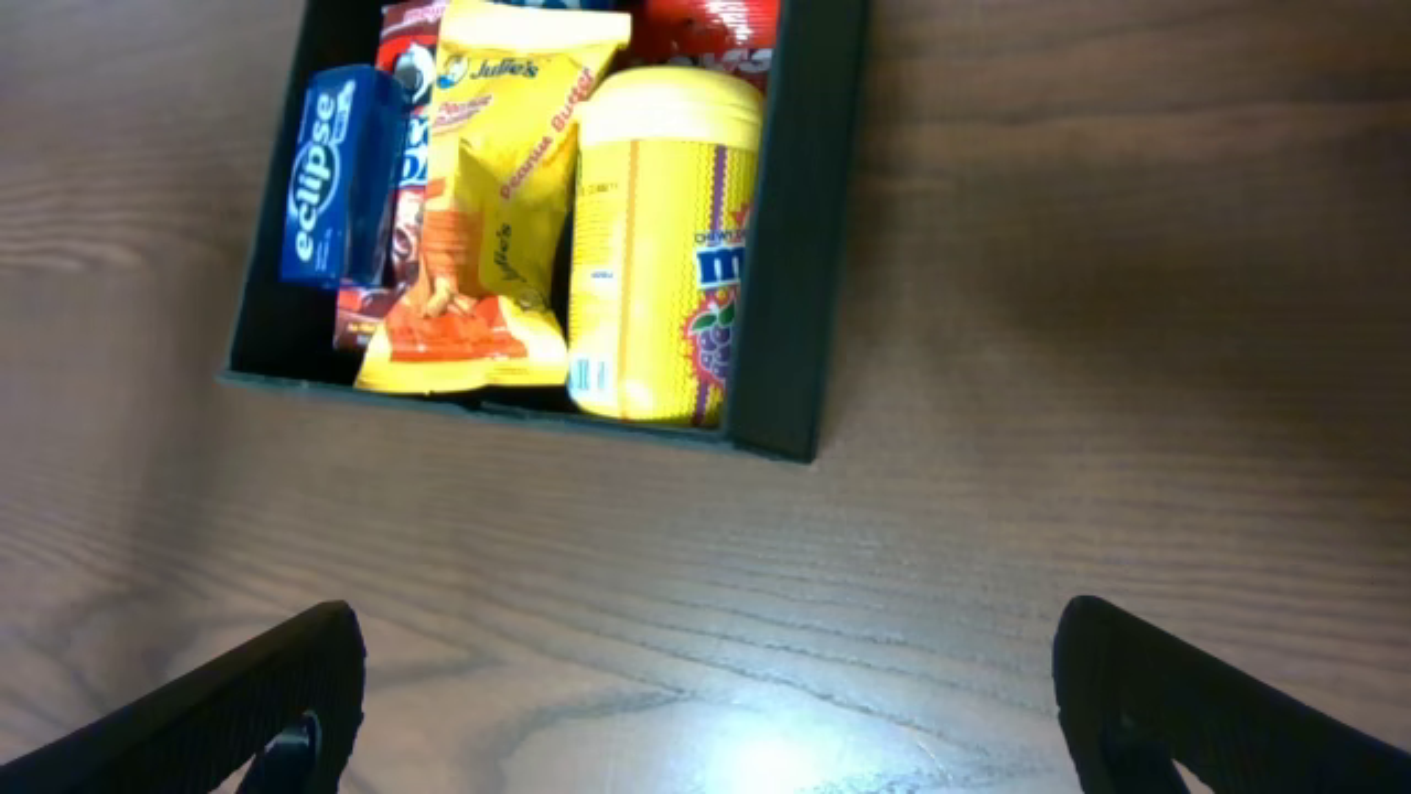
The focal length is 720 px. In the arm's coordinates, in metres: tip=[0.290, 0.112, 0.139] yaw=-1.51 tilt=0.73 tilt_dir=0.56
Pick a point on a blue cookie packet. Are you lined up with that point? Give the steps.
Blue cookie packet: pixel (345, 173)
Spot straight below the gripper: (883, 585)
Gap right in the picture ≈ -0.168 m
Gap up in the picture ≈ 0.140 m
Picture right, in the arm's axes = (cos(yaw), sin(yaw)) = (cos(-1.51), sin(-1.51)) = (0.061, -0.998)
Picture up, in the arm's axes = (-sin(yaw), cos(yaw)) = (0.998, 0.061)
Move = gap right × picture right + gap up × picture up = -0.168 × (0.061, -0.998) + 0.140 × (0.998, 0.061) = (0.129, 0.176) m
New position = tip + move = (0.290, 0.112) + (0.129, 0.176) = (0.419, 0.288) m
Distance to move = √(0.129² + 0.176²) = 0.218 m
Lined up (within 0.02 m)? 0.218 ≥ 0.02, so no
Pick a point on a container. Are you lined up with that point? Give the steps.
Container: pixel (287, 356)
Spot straight below the gripper: (883, 585)
Gap right in the picture ≈ -0.206 m
Gap up in the picture ≈ 0.081 m
Picture right, in the arm's axes = (cos(yaw), sin(yaw)) = (cos(-1.51), sin(-1.51)) = (0.061, -0.998)
Picture up, in the arm's axes = (-sin(yaw), cos(yaw)) = (0.998, 0.061)
Move = gap right × picture right + gap up × picture up = -0.206 × (0.061, -0.998) + 0.081 × (0.998, 0.061) = (0.068, 0.211) m
New position = tip + move = (0.290, 0.112) + (0.068, 0.211) = (0.358, 0.323) m
Distance to move = √(0.068² + 0.211²) = 0.222 m
Lined up (within 0.02 m)? 0.222 ≥ 0.02, so no
